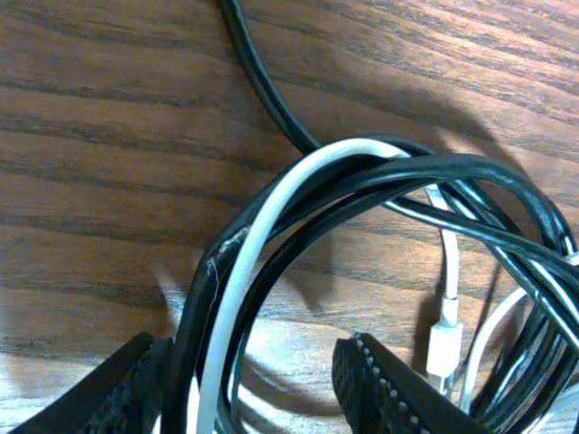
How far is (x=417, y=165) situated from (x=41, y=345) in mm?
97

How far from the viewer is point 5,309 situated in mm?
83

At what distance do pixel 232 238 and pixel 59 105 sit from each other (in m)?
0.046

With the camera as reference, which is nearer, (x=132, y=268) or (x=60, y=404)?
(x=60, y=404)

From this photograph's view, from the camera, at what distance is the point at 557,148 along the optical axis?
12.7cm

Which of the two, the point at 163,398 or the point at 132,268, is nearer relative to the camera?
the point at 163,398

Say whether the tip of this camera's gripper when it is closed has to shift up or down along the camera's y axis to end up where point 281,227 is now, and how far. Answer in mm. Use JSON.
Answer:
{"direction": "up", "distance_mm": 32}

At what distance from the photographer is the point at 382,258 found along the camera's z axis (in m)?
0.115

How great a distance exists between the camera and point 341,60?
97 mm

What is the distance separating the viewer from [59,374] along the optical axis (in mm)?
90

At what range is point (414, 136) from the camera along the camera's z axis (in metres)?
0.109

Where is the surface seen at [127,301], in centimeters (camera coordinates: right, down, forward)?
(-3.9, 2.1, 9.2)

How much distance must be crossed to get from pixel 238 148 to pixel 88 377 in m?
0.057

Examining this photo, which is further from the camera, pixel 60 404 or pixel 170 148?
pixel 170 148

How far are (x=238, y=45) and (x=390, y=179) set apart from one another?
1.79 inches

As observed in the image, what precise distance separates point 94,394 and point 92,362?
0.038m

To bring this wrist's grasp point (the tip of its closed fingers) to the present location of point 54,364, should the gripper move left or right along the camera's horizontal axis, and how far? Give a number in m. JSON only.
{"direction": "left", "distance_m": 0.047}

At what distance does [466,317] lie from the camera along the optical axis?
0.130m

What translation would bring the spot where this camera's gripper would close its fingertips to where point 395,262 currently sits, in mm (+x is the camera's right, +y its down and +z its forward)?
(40, -21, 21)

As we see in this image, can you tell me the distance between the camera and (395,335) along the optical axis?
12.2cm

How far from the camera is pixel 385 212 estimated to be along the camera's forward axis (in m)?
0.111

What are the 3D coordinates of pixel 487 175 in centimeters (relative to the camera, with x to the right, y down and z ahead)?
(4.8, -1.0, 10.0)

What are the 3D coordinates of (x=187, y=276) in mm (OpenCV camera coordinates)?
(-26, 15, 96)

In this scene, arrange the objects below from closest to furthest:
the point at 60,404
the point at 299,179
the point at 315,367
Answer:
the point at 60,404, the point at 299,179, the point at 315,367

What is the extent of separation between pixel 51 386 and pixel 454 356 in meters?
0.114

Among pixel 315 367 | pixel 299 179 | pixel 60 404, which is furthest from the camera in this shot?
pixel 315 367

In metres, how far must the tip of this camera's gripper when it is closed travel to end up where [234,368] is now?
0.005
